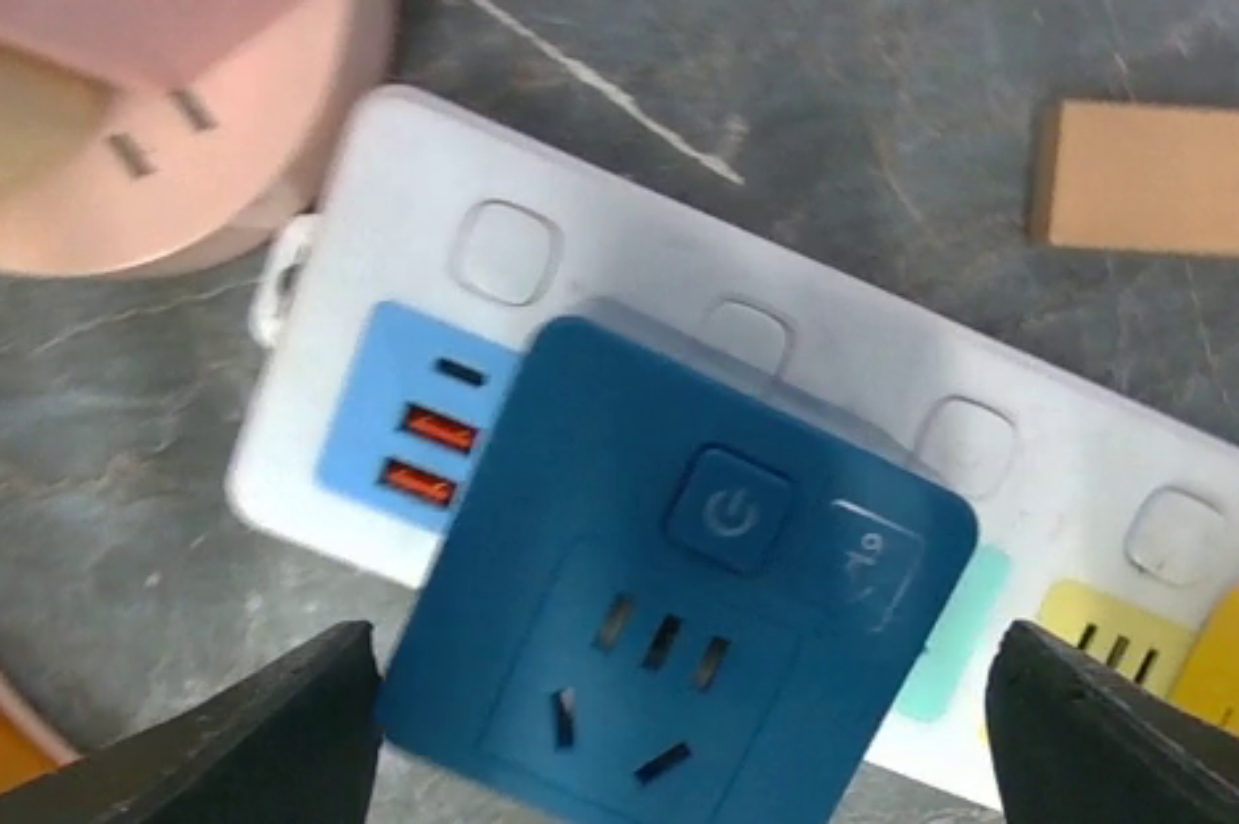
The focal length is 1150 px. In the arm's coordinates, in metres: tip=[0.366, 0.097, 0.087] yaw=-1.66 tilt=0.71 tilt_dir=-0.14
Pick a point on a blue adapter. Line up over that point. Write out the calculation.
Blue adapter: pixel (698, 566)
Spot straight below the gripper: (685, 644)
Error right in the picture: about 0.001 m
Error up in the picture: about 0.012 m
Picture right, in the arm's axes = (cos(yaw), sin(yaw)) = (cos(-1.66), sin(-1.66)) = (-0.089, -0.996)
Picture up, in the arm's axes = (-sin(yaw), cos(yaw)) = (0.996, -0.089)
Move = error right * picture right + error up * picture up = 0.001 * (-0.089, -0.996) + 0.012 * (0.996, -0.089) = (0.012, -0.002) m
Target = tip + move = (0.366, 0.097) + (0.012, -0.002) = (0.378, 0.095) m
Distance to move = sqrt(0.012^2 + (-0.002)^2) = 0.012 m
Lined up before the move (within 0.02 m)? 0.012 < 0.02, so yes
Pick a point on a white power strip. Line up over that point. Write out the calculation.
White power strip: pixel (482, 228)
Spot straight below the gripper: (685, 644)
Error right in the picture: about -0.031 m
Error up in the picture: about 0.056 m
Picture right, in the arm's axes = (cos(yaw), sin(yaw)) = (cos(-1.66), sin(-1.66)) = (-0.089, -0.996)
Picture up, in the arm's axes = (-sin(yaw), cos(yaw)) = (0.996, -0.089)
Move = error right * picture right + error up * picture up = -0.031 * (-0.089, -0.996) + 0.056 * (0.996, -0.089) = (0.059, 0.026) m
Target = tip + move = (0.366, 0.097) + (0.059, 0.026) = (0.425, 0.123) m
Distance to move = sqrt(0.059^2 + 0.026^2) = 0.064 m
Lined up before the move (within 0.02 m)? 0.064 >= 0.02, so no
